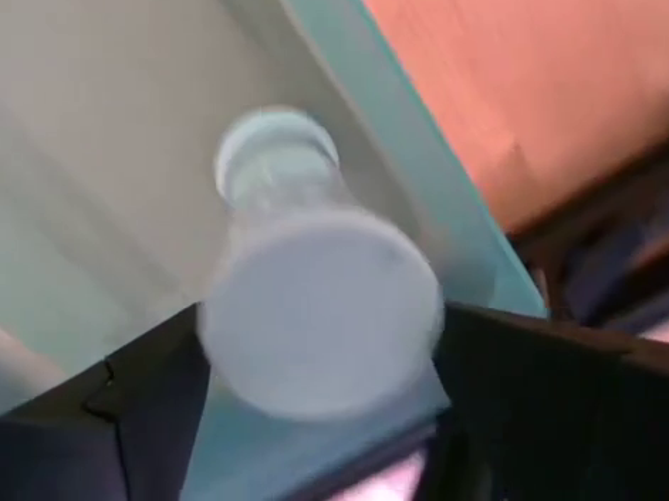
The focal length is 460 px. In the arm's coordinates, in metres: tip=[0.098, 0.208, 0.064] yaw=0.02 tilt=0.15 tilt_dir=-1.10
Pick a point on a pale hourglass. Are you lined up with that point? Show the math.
Pale hourglass: pixel (313, 303)
Spot straight below the gripper: (327, 321)
Error right in the picture ≈ -0.006 m
Error up in the picture ≈ 0.019 m
Picture right, in the arm's axes = (cos(yaw), sin(yaw)) = (cos(0.02), sin(0.02)) = (1.000, 0.020)
Picture up, in the arm's axes = (-sin(yaw), cos(yaw)) = (-0.020, 1.000)
Move = error right × picture right + error up × picture up = -0.006 × (1.000, 0.020) + 0.019 × (-0.020, 1.000) = (-0.006, 0.019) m
Goal = tip + move = (0.098, 0.208) + (-0.006, 0.019) = (0.092, 0.227) m
Distance to move = √((-0.006)² + 0.019²) = 0.01992 m
Lined up (within 0.02 m)? 0.01992 < 0.02, so yes
